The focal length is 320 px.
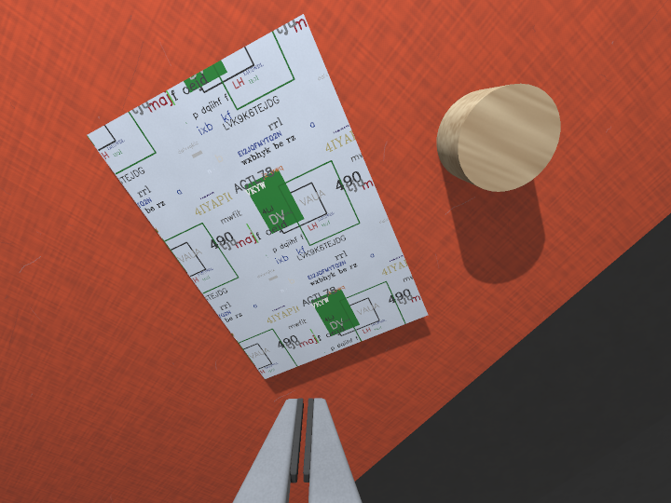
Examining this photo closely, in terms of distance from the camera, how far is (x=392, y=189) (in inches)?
7.28

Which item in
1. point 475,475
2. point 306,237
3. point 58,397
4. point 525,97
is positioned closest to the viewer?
point 525,97

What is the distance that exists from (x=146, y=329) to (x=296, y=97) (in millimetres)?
179

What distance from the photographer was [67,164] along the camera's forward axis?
0.174 metres

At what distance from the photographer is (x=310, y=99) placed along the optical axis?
0.513 ft

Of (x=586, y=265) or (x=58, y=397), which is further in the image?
(x=58, y=397)

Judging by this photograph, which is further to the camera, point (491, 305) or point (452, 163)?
point (491, 305)

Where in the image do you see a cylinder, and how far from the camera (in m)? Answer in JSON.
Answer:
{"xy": [499, 136], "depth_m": 0.146}

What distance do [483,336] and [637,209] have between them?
0.401ft

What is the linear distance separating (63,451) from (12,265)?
0.168 meters

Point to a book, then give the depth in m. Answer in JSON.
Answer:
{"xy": [267, 202], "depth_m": 0.175}

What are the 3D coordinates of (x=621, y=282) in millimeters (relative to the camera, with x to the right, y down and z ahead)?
(894, 98, 998)

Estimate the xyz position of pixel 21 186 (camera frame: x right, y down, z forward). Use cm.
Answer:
(-17.4, -3.6, 17.7)

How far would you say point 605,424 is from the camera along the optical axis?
1.247 m

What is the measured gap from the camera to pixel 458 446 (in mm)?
1269

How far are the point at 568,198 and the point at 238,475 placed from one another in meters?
0.330

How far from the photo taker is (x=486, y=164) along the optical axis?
0.151 m

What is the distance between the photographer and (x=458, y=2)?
15.1cm

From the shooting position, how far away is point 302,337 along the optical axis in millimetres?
211
